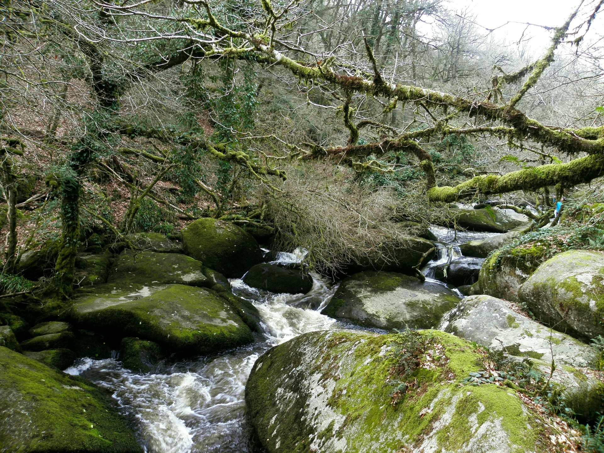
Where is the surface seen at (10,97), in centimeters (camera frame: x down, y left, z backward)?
(-168, 380, -423)

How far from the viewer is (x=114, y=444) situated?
11.8 ft

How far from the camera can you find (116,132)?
6.99 meters

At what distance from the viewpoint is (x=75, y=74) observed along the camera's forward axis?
19.9ft

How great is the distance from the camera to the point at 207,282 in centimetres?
840

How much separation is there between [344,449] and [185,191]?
9.48 metres

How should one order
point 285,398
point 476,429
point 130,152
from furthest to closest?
point 130,152 > point 285,398 > point 476,429

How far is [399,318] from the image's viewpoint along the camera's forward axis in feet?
27.0

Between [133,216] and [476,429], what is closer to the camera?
[476,429]

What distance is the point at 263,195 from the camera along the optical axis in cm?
1155

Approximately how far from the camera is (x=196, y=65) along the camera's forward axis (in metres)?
8.18

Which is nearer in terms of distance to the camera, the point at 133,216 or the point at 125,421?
the point at 125,421

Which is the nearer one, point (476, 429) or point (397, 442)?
point (476, 429)

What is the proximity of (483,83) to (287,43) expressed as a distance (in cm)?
1193

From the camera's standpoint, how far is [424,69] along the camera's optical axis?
69.3ft

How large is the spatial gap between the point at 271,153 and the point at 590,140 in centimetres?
995

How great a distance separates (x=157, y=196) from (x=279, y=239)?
4426 mm

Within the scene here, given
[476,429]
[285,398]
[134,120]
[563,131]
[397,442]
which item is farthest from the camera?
[134,120]

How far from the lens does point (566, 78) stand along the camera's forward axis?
173 inches

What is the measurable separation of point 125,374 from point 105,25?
606cm

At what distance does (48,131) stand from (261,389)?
5228 millimetres

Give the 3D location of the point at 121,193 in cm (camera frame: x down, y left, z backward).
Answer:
(-117, 644, -1159)

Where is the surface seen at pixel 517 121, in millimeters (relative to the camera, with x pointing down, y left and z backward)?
(-1169, -2388, -3604)
